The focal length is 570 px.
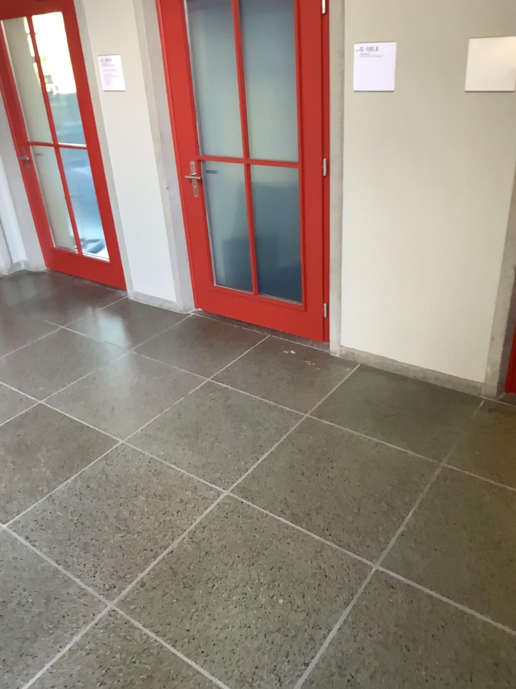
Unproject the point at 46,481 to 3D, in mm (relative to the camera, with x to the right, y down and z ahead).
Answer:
(-999, 651, 2688)

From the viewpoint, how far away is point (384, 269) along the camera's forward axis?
10.3 ft

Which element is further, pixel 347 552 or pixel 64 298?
pixel 64 298

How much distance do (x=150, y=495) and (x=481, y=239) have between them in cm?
195

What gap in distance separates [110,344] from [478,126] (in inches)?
101

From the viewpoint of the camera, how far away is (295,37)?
9.63ft

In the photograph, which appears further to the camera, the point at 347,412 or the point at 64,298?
the point at 64,298

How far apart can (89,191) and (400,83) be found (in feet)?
8.67

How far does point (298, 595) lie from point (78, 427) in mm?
1541

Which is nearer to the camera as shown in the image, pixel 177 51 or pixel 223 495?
pixel 223 495

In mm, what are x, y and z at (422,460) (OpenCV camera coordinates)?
(756, 546, 2664)

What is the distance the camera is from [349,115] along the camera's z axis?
287 cm

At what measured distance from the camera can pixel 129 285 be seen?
4523 mm

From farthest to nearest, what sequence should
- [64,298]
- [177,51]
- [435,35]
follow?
1. [64,298]
2. [177,51]
3. [435,35]

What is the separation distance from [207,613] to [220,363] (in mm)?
1735

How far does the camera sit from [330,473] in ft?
8.63

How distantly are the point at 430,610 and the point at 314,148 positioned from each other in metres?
2.31

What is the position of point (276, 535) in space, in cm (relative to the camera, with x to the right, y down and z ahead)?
(7, 78, 233)

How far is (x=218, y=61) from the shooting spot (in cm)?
435

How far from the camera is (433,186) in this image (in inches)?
109

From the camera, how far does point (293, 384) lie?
330 cm

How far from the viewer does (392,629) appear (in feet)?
6.36

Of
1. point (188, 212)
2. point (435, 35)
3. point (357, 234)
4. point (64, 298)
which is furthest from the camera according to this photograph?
point (64, 298)
